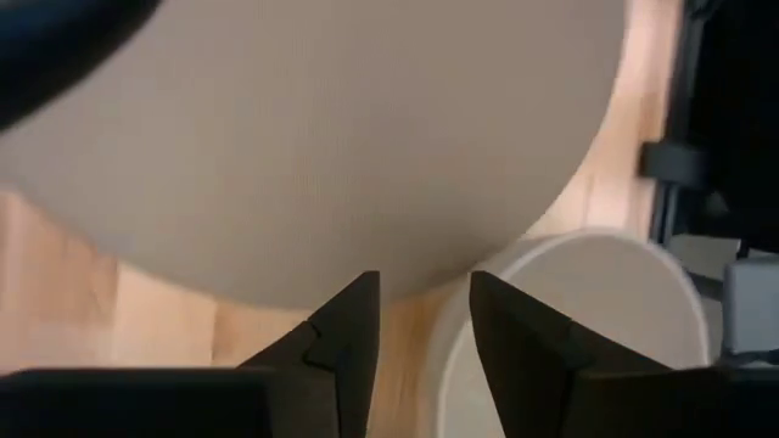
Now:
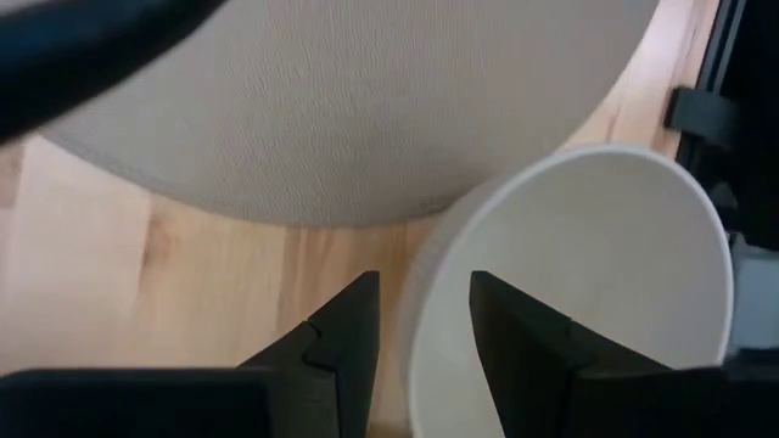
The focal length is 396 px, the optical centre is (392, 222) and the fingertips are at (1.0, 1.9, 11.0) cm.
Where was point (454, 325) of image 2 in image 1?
[478, 385]
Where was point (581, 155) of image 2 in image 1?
[569, 239]
